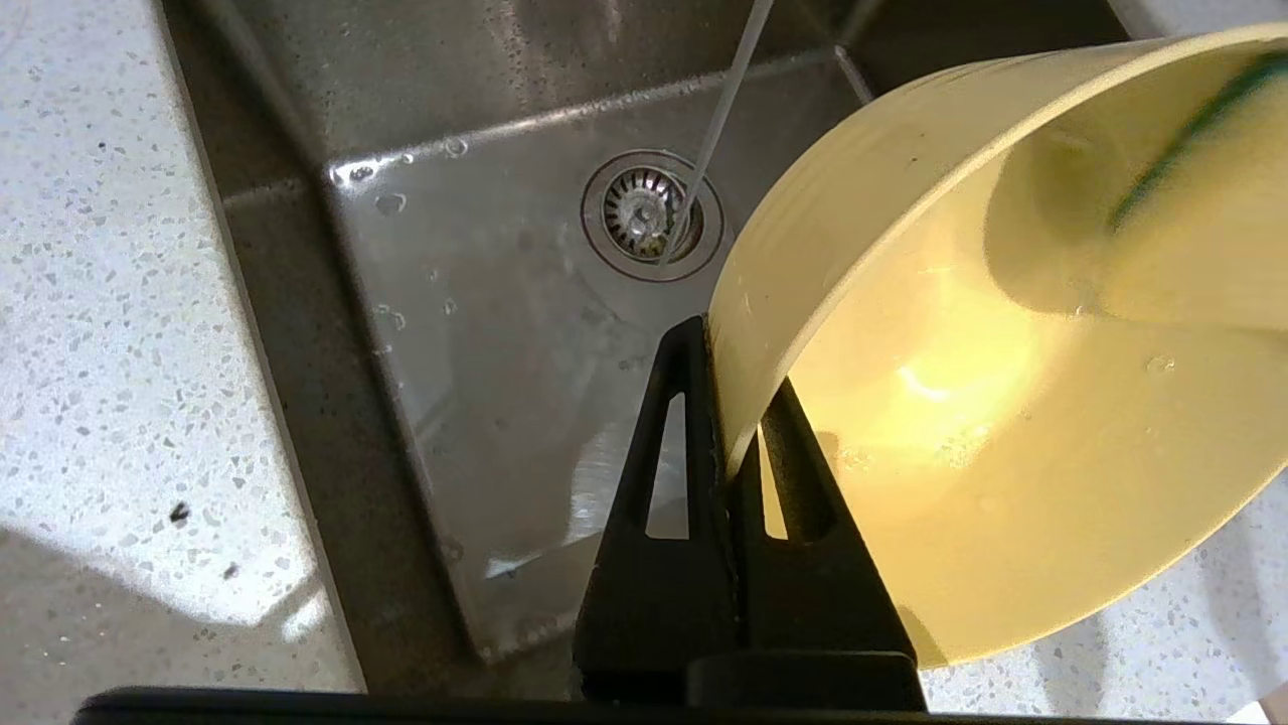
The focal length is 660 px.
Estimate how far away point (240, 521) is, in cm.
23.6
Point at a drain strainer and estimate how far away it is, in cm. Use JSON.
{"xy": [632, 199], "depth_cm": 55.1}
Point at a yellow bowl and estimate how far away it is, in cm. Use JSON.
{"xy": [1053, 436], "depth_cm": 15.9}
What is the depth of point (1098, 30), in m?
0.411
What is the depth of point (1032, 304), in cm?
15.8
